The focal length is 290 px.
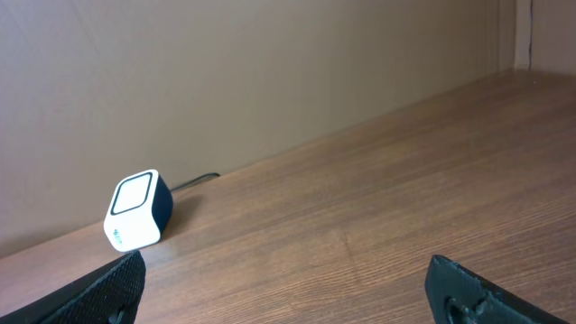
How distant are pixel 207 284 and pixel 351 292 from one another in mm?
179

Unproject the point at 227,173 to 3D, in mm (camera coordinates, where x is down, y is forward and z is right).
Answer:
(26, 640, -133)

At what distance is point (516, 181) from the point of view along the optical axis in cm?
33.8

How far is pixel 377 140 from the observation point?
1.763ft

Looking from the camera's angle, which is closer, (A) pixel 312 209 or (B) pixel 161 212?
(A) pixel 312 209

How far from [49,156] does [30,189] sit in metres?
0.092

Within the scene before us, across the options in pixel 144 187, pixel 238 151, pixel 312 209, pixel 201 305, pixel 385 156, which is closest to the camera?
pixel 201 305

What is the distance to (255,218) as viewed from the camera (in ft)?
1.476

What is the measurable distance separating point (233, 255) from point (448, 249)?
0.839 ft

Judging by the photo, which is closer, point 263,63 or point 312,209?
point 312,209

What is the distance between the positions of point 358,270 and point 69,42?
1.911ft

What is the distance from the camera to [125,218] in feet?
1.537

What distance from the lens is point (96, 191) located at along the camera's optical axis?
2.033 ft

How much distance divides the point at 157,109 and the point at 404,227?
48.1cm

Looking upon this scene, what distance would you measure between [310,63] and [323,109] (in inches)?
3.81

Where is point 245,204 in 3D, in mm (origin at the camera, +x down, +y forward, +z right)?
(72, 498, -73)

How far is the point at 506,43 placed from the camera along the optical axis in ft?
1.941

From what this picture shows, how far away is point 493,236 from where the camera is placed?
287mm

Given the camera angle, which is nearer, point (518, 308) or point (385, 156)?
point (518, 308)

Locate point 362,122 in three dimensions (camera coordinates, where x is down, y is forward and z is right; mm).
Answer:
(-85, 627, 159)

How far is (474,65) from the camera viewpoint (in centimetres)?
60.3

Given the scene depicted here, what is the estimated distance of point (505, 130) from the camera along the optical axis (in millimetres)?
432

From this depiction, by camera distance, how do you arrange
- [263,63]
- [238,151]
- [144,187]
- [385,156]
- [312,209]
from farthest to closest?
[238,151] → [263,63] → [144,187] → [385,156] → [312,209]
